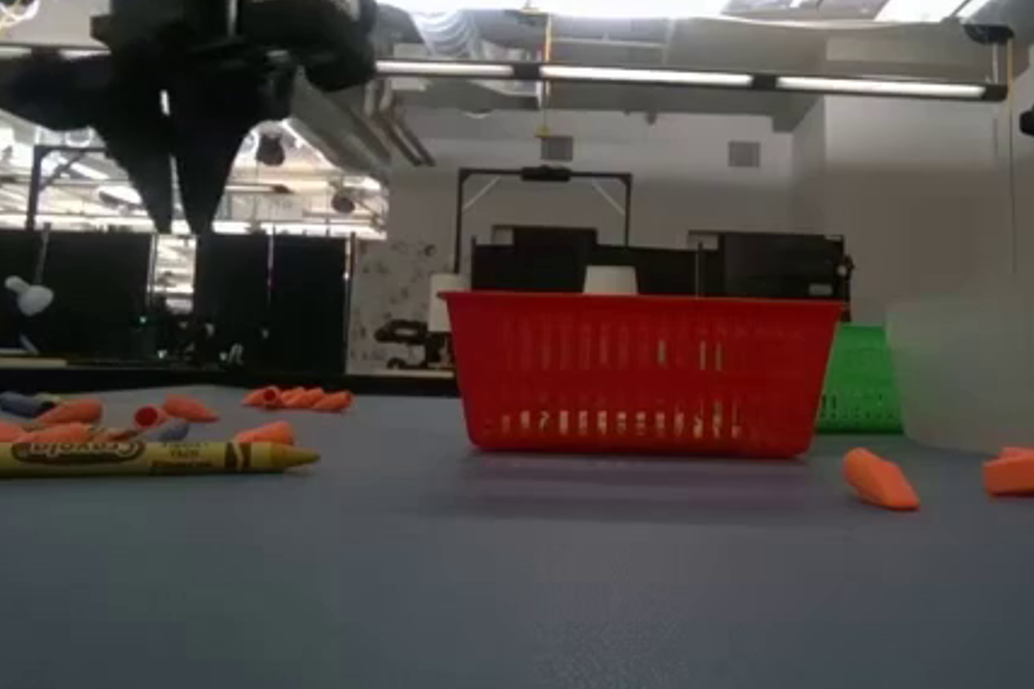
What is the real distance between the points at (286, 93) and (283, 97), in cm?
0.5
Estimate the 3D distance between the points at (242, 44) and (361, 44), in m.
0.055
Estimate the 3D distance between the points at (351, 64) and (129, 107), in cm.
10.7
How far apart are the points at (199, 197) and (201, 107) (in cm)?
4.2
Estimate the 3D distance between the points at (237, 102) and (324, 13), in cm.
7.4
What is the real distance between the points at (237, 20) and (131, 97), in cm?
7.3
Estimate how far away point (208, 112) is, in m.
0.376
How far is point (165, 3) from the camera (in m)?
0.373
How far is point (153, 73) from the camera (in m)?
0.396
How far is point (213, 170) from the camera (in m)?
0.387
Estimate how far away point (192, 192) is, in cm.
37.7
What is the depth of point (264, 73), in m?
0.399
